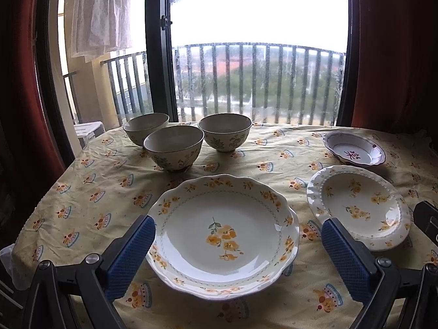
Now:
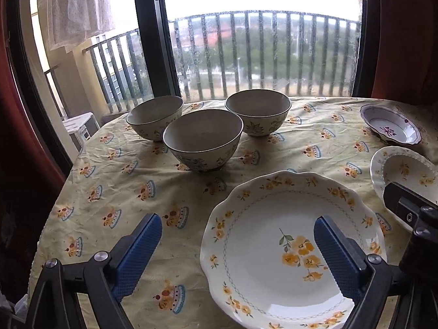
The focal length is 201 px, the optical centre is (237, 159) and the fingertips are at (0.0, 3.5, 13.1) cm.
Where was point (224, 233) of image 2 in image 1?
[168, 211]
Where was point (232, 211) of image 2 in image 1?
[179, 197]
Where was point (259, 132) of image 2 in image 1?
[221, 147]
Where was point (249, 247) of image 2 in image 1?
[184, 225]
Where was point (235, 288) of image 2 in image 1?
[162, 249]
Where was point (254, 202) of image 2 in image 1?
[198, 195]
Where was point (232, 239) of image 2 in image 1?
[173, 217]
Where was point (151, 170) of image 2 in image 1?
[135, 167]
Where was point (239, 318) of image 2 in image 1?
[156, 267]
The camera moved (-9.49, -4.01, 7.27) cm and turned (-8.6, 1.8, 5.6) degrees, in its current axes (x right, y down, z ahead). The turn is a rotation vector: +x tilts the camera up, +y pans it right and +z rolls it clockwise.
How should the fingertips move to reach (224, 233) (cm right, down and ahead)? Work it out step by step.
In image 1: (168, 211)
Lens distortion: too large to triangulate
Estimated depth ≈ 22.5 cm
Right of the camera ≈ -1.5 cm
Down from the camera ≈ 8.8 cm
From the fingertips = (right, down, depth) - fingertips = (-1.5, 8.8, 22.5) - (0.0, 3.5, 13.1) = (-1.5, 5.3, 9.4) cm
Between the fingers? no
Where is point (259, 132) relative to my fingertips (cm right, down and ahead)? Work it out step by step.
In image 1: (221, 147)
Lens distortion: small
With the camera's turn undone = (221, 147) rotated by (8.6, -1.8, -5.6) degrees = (212, 118)
Disparity in x = 212 - 259 = -47 px
Pixels from centre = 212 - 237 = -25 px
Depth = (focal length × move right - pixels from centre × move ahead) / disparity = (201 × (-9.49) - (-25) × 7.27) / (-47) = (-1907.49 - (-181.75)) / (-47) = -1725.74 / (-47) = 36.7 cm
Right of the camera = (x - centre x) × depth / focal length = (259 - 237) × 36.7 / 201 = 4.0 cm
Down from the camera = (y - centre y) × depth / focal length = (132 - 159) × 36.7 / 201 = -4.9 cm
From the fingertips = (right, down, depth) - fingertips = (4.0, -4.9, 36.7) - (0.0, 3.5, 13.1) = (4.0, -8.4, 23.6) cm
Between the fingers? no
